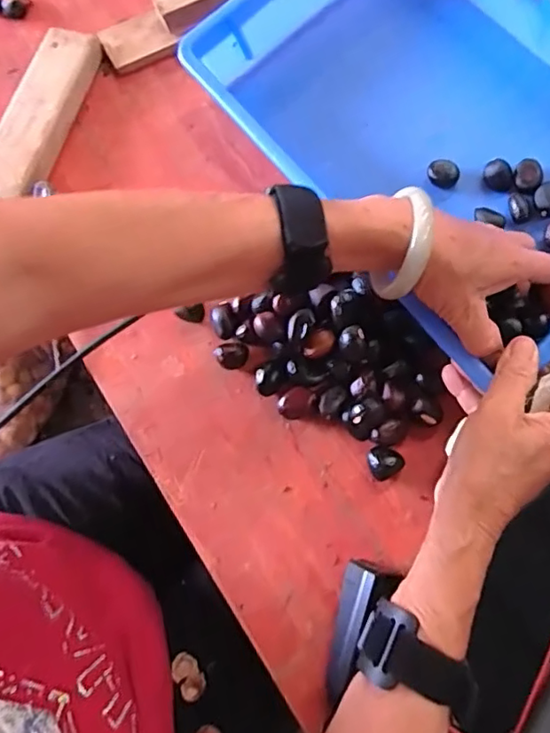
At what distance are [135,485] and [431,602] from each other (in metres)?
0.282

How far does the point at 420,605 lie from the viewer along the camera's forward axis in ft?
0.982

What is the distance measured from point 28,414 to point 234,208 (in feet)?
2.003

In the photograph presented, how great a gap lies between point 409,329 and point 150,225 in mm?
204

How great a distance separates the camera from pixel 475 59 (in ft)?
1.392

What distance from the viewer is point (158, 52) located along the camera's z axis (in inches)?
19.63

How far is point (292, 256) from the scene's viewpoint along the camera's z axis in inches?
11.05

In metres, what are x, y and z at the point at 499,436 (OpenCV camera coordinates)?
(0.126, 0.038, 0.299)

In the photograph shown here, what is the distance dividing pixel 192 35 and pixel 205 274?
0.259 m

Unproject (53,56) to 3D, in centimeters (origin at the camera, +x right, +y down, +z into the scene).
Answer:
(-19.1, -27.6, 49.6)

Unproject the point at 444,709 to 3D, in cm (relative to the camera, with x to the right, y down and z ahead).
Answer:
(8.8, 16.9, 29.1)

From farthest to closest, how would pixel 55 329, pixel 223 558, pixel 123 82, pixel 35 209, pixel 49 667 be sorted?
pixel 123 82 → pixel 223 558 → pixel 49 667 → pixel 55 329 → pixel 35 209

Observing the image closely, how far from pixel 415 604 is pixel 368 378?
0.148 meters

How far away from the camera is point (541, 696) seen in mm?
337

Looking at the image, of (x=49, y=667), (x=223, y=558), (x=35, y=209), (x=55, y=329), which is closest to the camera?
(x=35, y=209)

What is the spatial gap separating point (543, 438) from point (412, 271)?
0.119 metres

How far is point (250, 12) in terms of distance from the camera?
0.432 metres

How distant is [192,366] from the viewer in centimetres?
42.9

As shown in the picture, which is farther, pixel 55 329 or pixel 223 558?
pixel 223 558

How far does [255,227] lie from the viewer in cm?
27.8

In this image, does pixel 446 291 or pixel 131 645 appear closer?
pixel 446 291

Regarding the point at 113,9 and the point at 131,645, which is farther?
the point at 113,9

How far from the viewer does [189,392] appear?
0.427 m
